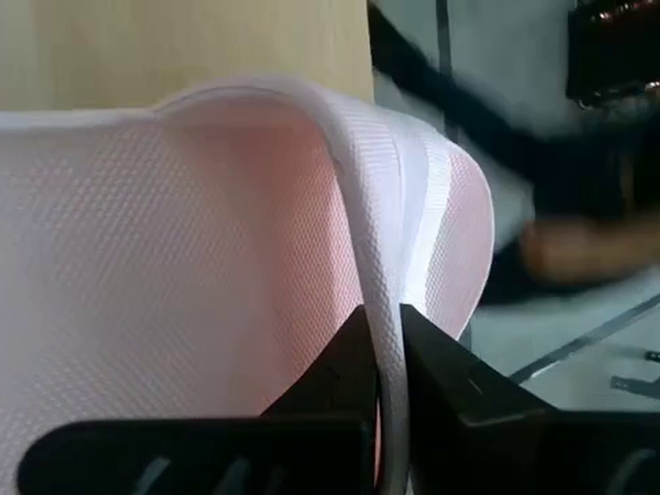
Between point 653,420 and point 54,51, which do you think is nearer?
point 653,420

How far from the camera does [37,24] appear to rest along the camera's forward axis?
0.23 meters

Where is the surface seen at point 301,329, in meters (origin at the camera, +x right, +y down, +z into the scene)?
(-0.009, 0.028, 0.152)

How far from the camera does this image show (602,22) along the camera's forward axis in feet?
7.80

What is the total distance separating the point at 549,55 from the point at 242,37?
260.0cm

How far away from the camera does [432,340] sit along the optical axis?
0.08 m

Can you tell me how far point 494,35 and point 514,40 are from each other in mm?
180

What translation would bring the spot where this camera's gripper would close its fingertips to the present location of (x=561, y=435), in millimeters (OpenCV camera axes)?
(4, -4, -74)

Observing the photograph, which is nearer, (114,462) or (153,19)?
(114,462)

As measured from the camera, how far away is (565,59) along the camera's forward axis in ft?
8.15

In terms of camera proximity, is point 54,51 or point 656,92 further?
point 656,92

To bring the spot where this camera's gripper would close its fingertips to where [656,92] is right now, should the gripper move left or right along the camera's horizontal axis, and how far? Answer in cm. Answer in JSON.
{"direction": "right", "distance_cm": 171.4}

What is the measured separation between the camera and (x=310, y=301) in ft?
0.50

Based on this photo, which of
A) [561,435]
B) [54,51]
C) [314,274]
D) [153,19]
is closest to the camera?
[561,435]

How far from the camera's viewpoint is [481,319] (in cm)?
207.9

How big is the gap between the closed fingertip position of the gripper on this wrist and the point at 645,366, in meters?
3.92

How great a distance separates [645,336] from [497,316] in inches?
72.37

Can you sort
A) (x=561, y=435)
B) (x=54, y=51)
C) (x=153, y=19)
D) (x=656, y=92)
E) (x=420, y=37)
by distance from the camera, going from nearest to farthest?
(x=561, y=435) → (x=54, y=51) → (x=153, y=19) → (x=420, y=37) → (x=656, y=92)

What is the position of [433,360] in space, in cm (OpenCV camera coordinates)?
(1.8, 1.9, 7.5)

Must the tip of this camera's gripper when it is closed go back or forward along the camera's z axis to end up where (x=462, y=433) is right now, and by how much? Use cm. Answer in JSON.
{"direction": "back", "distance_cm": 5.3}

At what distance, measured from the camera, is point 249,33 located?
11.74 inches

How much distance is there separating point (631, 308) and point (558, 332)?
1.02 m

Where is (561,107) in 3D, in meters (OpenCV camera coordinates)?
(1.310, -0.788, 2.457)

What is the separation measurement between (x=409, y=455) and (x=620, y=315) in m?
3.54

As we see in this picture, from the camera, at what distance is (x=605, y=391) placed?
2.80 m

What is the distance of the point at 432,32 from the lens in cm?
183.7

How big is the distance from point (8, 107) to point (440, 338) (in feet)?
0.79
